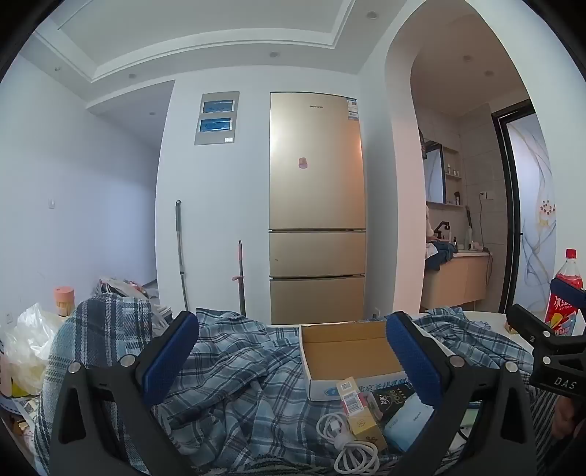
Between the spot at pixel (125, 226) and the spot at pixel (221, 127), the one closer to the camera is the spot at pixel (221, 127).
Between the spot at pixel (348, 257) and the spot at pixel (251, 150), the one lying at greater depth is the spot at pixel (251, 150).
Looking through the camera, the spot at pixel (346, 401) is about 0.19 m away.
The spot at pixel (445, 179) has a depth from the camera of 1.76 m.
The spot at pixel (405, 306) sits 1.35 m from the camera.
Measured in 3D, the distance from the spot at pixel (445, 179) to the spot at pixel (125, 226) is 4.01 m.
